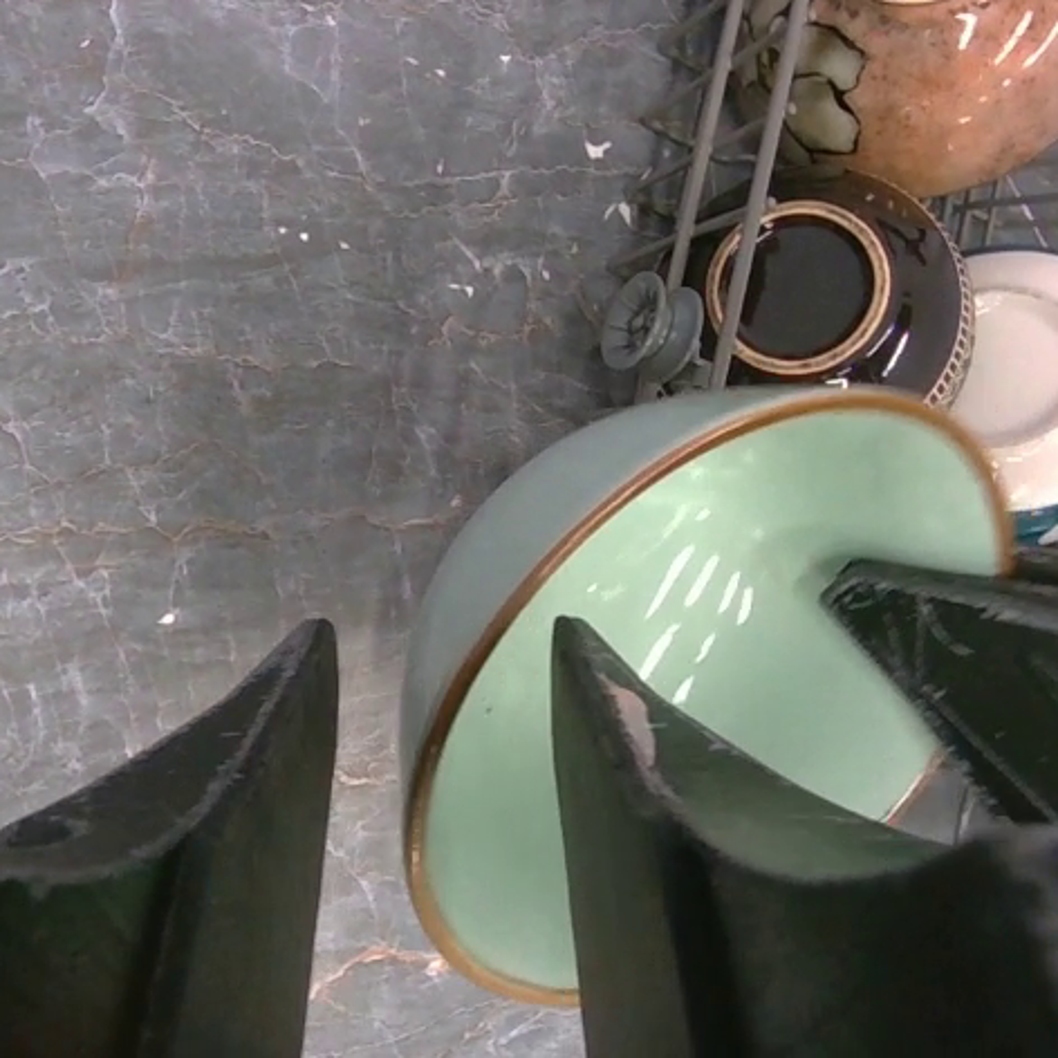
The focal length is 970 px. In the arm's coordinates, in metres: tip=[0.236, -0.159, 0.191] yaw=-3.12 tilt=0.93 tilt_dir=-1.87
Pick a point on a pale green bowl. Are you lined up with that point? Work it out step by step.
Pale green bowl: pixel (673, 530)
Spot straight below the gripper: (442, 643)
Offset right in the picture ≈ 0.052 m
Offset up in the picture ≈ 0.017 m
Picture right, in the arm's axes = (cos(yaw), sin(yaw)) = (cos(-3.12), sin(-3.12)) = (-1.000, -0.022)
Picture up, in the arm's axes = (-sin(yaw), cos(yaw)) = (0.022, -1.000)
Move = offset right × picture right + offset up × picture up = 0.052 × (-1.000, -0.022) + 0.017 × (0.022, -1.000) = (-0.052, -0.018) m
New position = tip + move = (0.236, -0.159) + (-0.052, -0.018) = (0.184, -0.177) m
Distance to move = √((-0.052)² + (-0.018)²) = 0.055 m
Lined up (within 0.02 m)? 0.055 ≥ 0.02, so no
